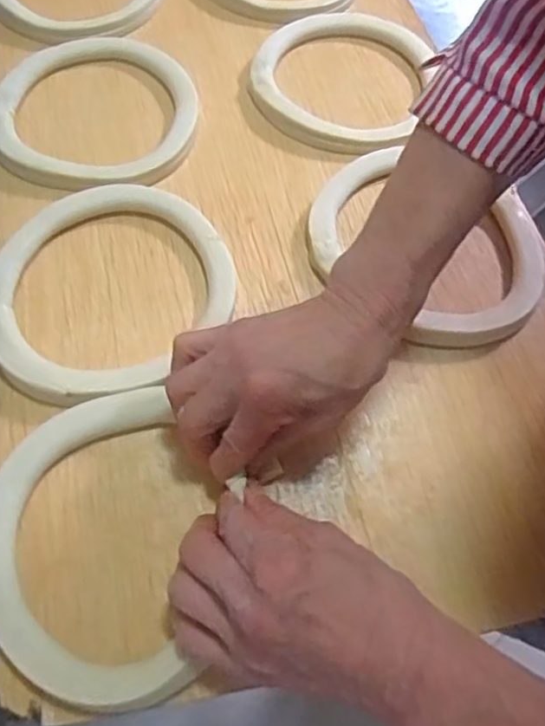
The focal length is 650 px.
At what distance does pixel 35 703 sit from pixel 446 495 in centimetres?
24.1

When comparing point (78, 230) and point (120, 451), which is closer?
point (120, 451)

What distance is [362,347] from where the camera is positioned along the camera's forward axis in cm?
34.7

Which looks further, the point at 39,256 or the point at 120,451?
the point at 39,256

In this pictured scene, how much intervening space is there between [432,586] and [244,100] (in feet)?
1.24

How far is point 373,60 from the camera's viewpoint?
0.56 meters

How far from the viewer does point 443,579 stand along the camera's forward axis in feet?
1.28

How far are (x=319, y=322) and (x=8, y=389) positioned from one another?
0.20 metres

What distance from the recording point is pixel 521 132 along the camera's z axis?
318 mm

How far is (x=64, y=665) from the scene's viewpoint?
13.86 inches

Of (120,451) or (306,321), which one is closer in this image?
(306,321)

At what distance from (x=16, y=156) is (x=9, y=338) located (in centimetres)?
15.2

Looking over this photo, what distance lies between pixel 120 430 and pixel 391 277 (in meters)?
0.18

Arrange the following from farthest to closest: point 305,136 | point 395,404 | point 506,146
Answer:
point 305,136 > point 395,404 > point 506,146

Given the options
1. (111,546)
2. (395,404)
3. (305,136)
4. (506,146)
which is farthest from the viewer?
(305,136)

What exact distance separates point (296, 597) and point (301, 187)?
0.964 ft

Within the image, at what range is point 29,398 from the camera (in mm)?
404

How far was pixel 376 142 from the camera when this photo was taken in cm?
49.8

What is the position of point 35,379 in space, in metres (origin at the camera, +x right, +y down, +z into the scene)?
(-0.146, 0.007, 0.401)

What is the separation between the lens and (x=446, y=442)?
418 mm

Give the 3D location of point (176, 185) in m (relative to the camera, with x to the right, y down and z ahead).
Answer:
(-0.074, -0.138, 0.477)

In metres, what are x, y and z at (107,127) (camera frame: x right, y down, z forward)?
(-0.137, -0.196, 0.504)

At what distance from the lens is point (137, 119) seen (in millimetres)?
508
